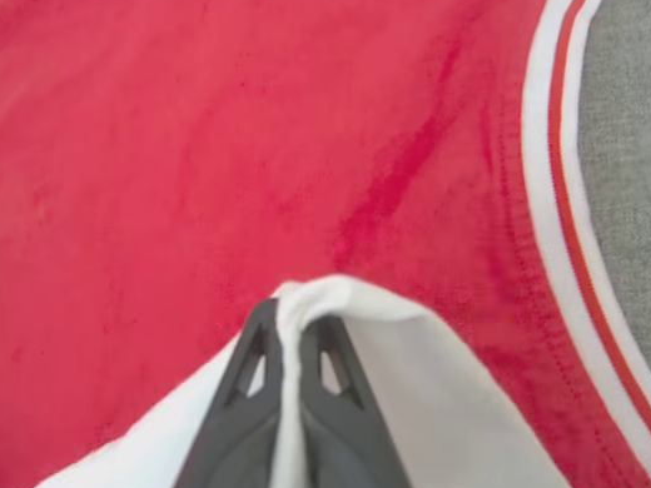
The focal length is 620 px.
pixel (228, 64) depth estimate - 21.9 centimeters
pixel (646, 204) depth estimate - 17.2 centimeters
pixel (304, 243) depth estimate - 18.8 centimeters
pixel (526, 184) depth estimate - 17.4 centimeters
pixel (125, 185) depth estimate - 21.6 centimeters
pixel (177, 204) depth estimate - 20.8 centimeters
